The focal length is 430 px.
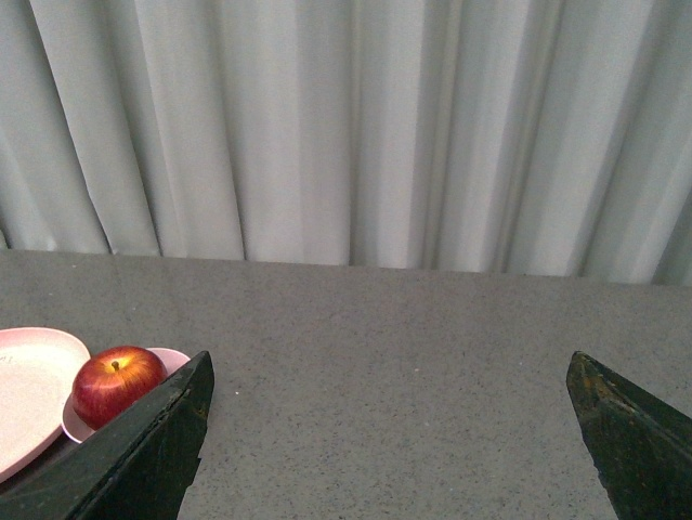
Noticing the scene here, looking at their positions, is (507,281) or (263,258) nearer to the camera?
(507,281)

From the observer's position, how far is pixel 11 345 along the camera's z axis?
526 millimetres

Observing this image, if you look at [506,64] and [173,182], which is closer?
[506,64]

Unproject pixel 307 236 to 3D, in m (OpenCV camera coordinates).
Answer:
(-0.063, -0.038, 0.700)

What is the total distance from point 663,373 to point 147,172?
0.753m

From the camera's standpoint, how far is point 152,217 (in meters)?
0.713

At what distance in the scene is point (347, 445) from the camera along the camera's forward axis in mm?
415

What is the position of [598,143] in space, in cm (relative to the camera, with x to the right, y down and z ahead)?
(34.9, -16.1, 59.2)

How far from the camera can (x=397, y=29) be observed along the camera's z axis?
53.9 centimetres

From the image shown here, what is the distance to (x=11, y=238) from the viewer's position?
75.7cm

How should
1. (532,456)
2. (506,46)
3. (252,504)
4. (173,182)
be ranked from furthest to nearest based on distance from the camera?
(173,182)
(506,46)
(532,456)
(252,504)

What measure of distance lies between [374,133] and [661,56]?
1.270ft

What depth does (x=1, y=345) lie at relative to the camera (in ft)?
1.722

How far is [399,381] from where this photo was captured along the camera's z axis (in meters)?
0.488

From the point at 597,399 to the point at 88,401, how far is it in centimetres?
41.4

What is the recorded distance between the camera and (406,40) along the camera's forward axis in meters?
0.542

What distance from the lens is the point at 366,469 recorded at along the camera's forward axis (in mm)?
392

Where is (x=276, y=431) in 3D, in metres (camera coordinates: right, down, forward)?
(-0.069, 0.172, 0.429)

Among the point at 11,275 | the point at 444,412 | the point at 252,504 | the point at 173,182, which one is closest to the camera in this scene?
the point at 252,504

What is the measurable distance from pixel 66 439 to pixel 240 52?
496 millimetres

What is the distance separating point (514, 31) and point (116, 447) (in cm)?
61.0

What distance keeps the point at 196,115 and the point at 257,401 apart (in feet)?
1.277
